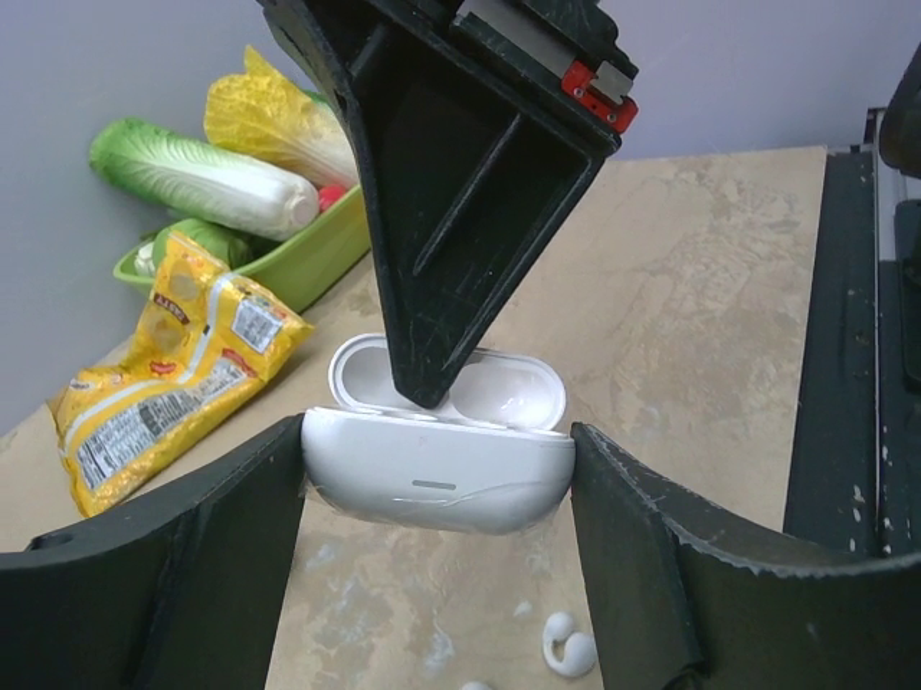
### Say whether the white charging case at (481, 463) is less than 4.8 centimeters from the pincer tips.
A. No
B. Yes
B

